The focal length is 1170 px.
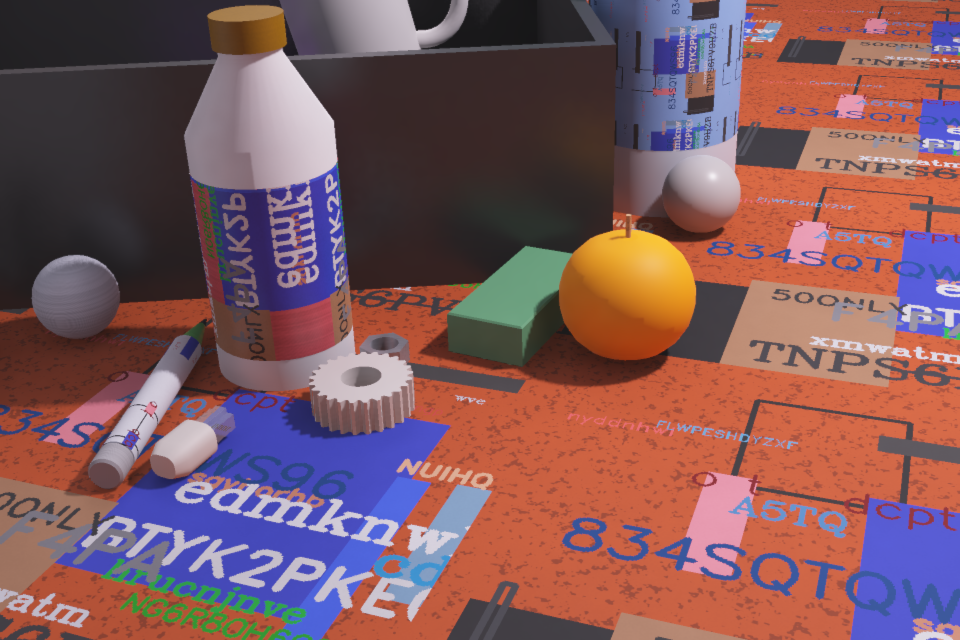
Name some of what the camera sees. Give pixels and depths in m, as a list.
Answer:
- box [511, 309]: 0.527 m

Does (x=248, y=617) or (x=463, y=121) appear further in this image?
(x=463, y=121)

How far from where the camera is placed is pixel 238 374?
51.1cm

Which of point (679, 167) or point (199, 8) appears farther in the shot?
point (199, 8)

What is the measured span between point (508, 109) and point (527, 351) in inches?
4.82

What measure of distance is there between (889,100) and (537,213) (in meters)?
0.405

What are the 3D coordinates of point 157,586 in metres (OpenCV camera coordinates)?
(-0.109, 0.090, 0.393)

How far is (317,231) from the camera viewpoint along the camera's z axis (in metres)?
0.486

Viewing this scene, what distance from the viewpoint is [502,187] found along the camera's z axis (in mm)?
579

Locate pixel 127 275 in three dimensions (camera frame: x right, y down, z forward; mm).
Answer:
(-178, -22, 588)

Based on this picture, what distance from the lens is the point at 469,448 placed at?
0.463 m

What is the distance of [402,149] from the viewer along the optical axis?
22.32 inches

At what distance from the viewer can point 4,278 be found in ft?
1.919

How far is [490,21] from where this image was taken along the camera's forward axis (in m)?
0.831

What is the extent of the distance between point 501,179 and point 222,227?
156 mm

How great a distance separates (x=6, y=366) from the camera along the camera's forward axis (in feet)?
1.765

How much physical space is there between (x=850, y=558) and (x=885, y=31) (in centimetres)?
78.1

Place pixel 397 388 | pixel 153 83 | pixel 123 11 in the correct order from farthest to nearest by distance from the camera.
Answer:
1. pixel 123 11
2. pixel 153 83
3. pixel 397 388
